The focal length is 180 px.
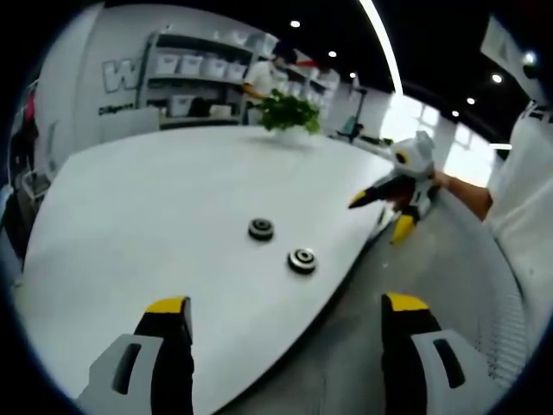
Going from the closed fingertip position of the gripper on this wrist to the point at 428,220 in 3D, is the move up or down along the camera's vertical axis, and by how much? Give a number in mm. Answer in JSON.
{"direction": "up", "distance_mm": 45}

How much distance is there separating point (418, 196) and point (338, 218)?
0.653ft

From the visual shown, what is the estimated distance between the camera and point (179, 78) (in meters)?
1.406

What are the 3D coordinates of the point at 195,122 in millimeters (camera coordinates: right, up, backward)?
(-1307, 1360, -2308)

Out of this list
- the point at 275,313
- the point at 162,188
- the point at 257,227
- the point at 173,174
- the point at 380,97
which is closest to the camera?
the point at 275,313

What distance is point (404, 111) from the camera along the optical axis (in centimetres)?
355.0

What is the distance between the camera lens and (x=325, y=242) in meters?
0.327

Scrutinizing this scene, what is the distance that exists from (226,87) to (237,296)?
10.241 ft

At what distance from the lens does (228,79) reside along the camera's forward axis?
1.811m

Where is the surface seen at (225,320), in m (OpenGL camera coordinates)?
(-0.064, -0.119, -0.171)

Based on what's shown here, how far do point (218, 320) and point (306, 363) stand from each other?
0.108m

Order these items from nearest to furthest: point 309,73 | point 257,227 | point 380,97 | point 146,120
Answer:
point 257,227
point 146,120
point 309,73
point 380,97

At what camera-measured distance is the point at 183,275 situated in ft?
0.672

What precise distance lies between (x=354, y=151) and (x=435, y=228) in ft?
4.586

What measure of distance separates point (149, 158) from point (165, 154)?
6.8cm

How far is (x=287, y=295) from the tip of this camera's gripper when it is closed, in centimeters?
11.4

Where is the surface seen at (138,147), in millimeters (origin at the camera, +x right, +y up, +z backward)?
(-622, 282, -577)

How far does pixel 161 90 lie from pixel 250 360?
2.804 metres

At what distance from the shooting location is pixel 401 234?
0.229 metres

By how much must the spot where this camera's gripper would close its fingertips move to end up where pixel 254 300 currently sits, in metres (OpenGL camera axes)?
(-0.037, -0.048, -0.088)

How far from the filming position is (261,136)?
107.2 centimetres

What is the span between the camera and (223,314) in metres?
0.178

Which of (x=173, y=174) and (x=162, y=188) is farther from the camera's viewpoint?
(x=173, y=174)

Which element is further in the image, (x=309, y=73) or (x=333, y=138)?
(x=309, y=73)

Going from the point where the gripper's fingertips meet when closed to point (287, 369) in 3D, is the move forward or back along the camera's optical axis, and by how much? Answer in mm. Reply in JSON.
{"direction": "forward", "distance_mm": 27}

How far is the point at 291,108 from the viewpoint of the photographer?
0.801m

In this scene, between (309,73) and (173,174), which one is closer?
(173,174)
